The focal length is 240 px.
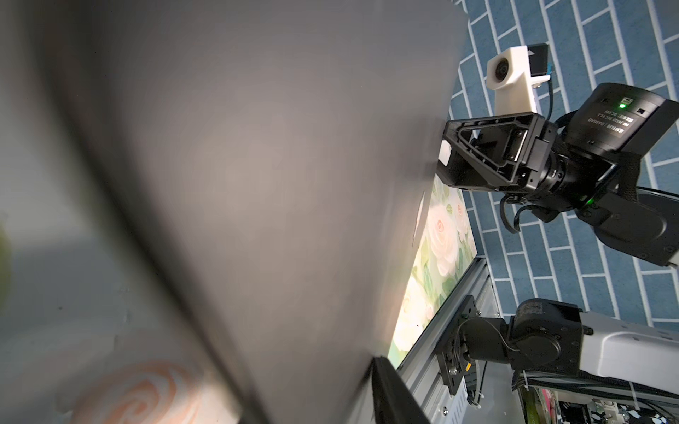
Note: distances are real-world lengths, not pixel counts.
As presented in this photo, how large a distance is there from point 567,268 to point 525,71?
1.632ft

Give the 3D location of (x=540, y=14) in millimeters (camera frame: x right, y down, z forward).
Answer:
(416, -393, 477)

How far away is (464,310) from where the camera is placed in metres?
0.428

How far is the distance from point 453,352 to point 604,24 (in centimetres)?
60.4

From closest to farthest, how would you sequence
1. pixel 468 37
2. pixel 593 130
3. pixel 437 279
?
pixel 593 130, pixel 437 279, pixel 468 37

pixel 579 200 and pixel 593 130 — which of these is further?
pixel 579 200

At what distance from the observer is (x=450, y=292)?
1.420 ft

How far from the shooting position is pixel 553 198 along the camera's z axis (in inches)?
10.82

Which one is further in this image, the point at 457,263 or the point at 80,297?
the point at 457,263

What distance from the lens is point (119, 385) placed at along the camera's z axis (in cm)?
10.8

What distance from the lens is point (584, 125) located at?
242mm

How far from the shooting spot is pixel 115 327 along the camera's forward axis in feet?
0.361

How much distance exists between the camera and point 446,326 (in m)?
0.382

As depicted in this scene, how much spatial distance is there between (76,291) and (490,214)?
2.359 ft

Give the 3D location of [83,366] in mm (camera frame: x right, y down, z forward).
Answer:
(-106, 57, 101)

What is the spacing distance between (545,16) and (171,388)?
0.771m

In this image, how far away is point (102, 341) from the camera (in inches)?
4.17

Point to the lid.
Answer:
[257, 183]
